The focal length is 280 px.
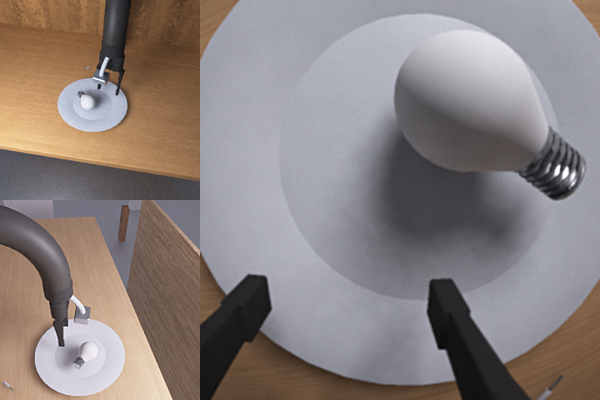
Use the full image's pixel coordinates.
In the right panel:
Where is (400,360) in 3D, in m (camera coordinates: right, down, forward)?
(0.002, 0.093, 0.143)

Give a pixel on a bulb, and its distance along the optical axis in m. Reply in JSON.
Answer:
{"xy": [481, 112], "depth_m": 0.079}

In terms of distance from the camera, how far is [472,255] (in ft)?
0.475

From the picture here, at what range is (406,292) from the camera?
0.145 meters

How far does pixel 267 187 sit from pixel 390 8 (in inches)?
4.42

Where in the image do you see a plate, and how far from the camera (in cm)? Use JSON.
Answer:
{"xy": [379, 210], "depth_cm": 13.7}

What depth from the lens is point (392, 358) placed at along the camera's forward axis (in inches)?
5.61

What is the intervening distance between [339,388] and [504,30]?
0.804 ft

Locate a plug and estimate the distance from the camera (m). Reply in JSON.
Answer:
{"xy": [548, 389], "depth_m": 0.172}

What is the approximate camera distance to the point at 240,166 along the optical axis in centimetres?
12.2

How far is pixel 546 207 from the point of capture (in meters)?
0.144

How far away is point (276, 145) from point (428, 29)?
0.098 meters

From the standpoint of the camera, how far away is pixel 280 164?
130 mm

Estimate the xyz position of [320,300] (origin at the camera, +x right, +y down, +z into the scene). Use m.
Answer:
(-0.042, 0.054, 0.137)

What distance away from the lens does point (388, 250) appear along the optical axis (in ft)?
0.462

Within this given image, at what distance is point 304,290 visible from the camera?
0.135 meters
